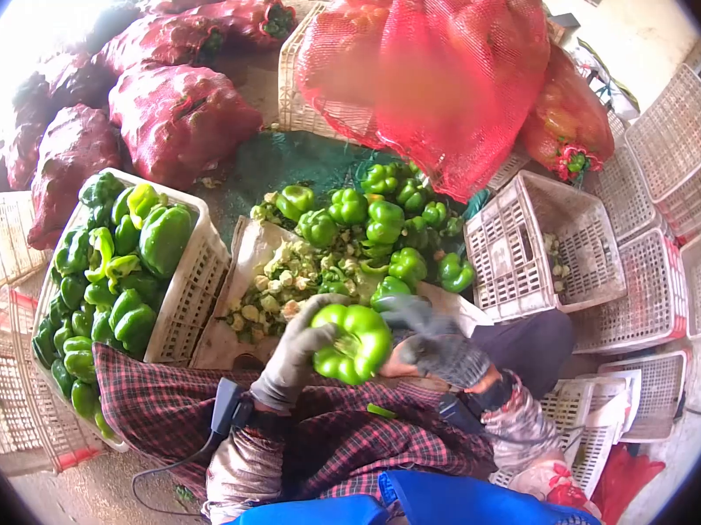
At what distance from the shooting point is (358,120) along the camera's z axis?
1.609 feet

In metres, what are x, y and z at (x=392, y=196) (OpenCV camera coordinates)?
(0.122, -0.191, 0.765)

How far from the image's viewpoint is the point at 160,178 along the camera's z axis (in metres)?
0.582

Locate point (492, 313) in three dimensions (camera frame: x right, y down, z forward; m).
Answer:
(0.382, 0.142, 0.649)

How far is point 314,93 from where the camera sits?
42.2 cm

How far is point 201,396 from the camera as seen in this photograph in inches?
11.96

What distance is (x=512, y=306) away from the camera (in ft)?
1.865

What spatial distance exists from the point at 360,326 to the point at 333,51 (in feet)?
1.467

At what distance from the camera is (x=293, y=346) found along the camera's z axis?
0.274 meters

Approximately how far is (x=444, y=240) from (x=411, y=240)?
123mm

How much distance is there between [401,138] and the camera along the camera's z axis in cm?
47.9

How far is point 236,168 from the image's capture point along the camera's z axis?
78.0cm

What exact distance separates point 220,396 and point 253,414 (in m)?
0.044

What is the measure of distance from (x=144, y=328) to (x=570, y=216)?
1.238 m

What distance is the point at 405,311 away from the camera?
0.297 metres

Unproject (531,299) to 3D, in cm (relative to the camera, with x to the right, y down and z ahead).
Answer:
(40.9, 9.0, 50.8)
